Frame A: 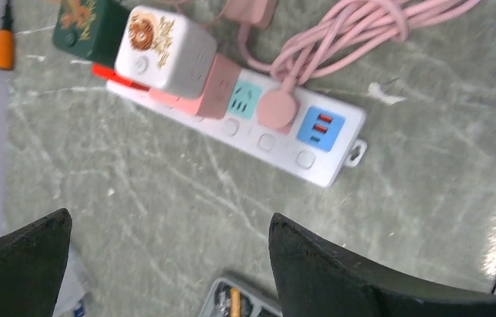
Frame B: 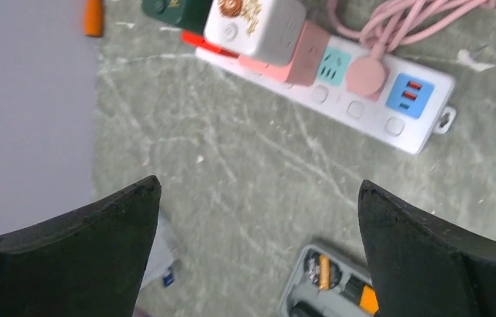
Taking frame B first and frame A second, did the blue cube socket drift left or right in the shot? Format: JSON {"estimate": "left"}
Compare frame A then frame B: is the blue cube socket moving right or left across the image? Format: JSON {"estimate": "right"}
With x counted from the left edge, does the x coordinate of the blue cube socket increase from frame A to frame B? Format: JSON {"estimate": "yes"}
